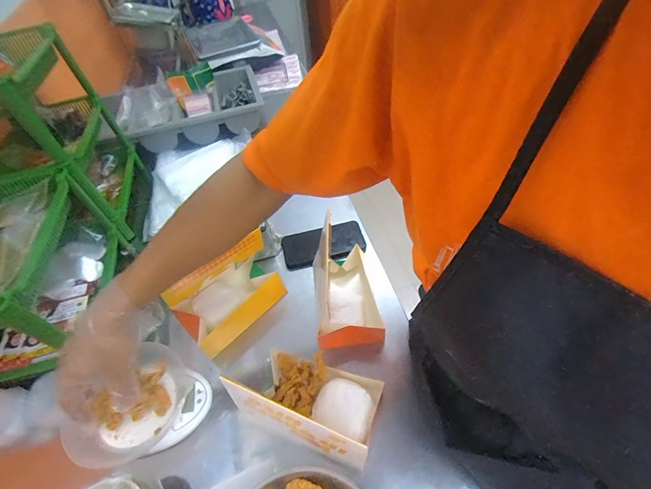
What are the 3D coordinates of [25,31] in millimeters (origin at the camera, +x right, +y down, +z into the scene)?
(-590, -419, 640)

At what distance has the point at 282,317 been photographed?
624 mm

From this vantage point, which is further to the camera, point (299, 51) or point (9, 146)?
point (299, 51)

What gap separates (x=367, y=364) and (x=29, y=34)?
0.91 m

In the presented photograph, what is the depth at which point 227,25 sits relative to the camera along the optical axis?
1356 millimetres

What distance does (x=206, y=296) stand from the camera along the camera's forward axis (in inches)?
22.09

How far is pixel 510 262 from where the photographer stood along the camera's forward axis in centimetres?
21.1

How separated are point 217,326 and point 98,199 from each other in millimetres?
381

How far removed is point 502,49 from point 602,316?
0.16m

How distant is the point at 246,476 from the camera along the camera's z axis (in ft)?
1.42

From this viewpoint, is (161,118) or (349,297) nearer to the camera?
(349,297)

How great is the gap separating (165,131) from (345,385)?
2.610 ft

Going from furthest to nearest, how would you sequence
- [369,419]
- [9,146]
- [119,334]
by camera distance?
[9,146] > [369,419] > [119,334]

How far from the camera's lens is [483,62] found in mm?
187

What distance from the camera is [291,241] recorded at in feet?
2.23

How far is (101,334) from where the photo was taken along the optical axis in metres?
0.35

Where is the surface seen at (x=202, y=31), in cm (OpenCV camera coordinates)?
(-50.1, -86.7, 132.5)

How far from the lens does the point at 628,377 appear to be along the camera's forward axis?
0.623 feet

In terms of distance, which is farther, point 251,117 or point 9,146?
point 251,117

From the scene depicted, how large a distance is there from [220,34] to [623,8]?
4.963 ft

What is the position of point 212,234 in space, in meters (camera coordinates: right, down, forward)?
(-0.125, -0.011, 0.359)

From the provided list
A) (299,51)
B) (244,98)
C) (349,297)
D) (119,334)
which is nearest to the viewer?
(119,334)

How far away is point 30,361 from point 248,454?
0.38m
